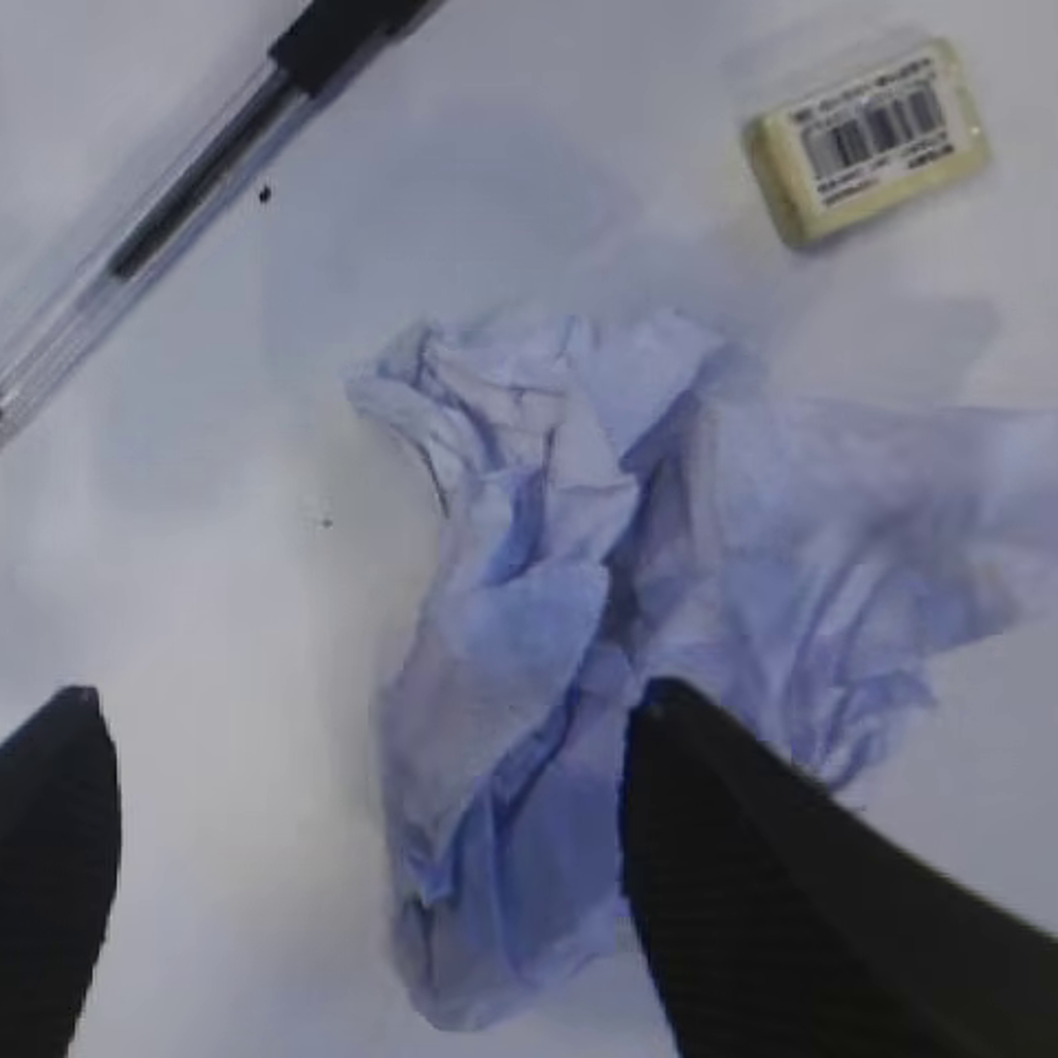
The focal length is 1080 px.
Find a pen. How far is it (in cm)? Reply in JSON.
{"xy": [139, 219], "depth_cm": 18.6}
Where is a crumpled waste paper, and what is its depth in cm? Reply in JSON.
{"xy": [657, 620], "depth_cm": 15.6}
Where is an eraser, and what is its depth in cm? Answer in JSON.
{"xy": [867, 137], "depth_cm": 17.5}
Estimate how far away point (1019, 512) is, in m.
0.15
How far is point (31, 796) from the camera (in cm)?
9.2
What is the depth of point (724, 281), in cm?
18.8
